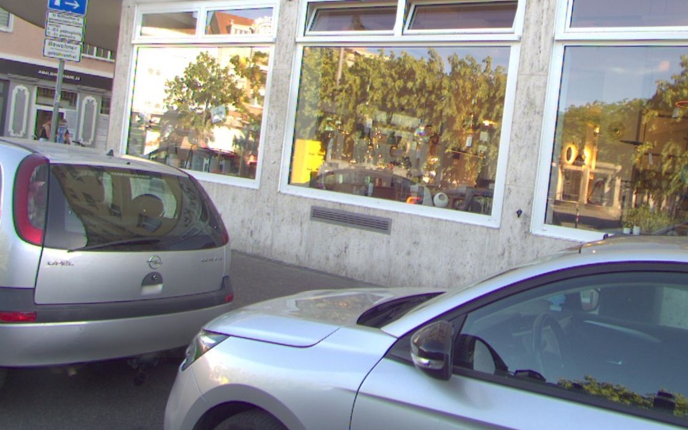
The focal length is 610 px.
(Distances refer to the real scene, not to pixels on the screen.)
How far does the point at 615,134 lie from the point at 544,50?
18.0 feet

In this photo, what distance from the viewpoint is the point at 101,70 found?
27.0 metres

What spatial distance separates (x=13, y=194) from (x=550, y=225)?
470 centimetres

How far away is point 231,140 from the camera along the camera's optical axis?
30.6 feet

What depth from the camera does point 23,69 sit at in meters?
25.6

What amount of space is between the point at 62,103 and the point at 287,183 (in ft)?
71.7

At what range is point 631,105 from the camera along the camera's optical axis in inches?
415

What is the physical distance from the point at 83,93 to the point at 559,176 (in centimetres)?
2455

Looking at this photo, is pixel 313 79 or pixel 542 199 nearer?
pixel 542 199

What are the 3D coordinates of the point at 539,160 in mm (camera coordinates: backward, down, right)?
(-6184, -545, 2044)

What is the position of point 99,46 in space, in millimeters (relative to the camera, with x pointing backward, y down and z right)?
(-16690, -4256, -6290)

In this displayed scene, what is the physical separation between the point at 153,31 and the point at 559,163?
746cm

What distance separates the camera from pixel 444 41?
22.4 ft

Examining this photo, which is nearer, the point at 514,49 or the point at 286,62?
the point at 514,49

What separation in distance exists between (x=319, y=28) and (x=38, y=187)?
573 centimetres

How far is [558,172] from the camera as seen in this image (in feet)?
21.3

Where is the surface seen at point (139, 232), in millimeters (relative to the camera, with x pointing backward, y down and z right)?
(-3815, 93, -1194)

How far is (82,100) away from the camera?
26830 mm

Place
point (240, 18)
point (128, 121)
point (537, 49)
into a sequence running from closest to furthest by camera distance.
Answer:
point (537, 49), point (128, 121), point (240, 18)

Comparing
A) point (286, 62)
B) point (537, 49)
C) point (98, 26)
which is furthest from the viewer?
point (98, 26)

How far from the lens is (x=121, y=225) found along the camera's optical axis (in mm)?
3827

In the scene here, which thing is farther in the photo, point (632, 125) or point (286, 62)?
point (632, 125)

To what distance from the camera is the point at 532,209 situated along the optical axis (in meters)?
6.19
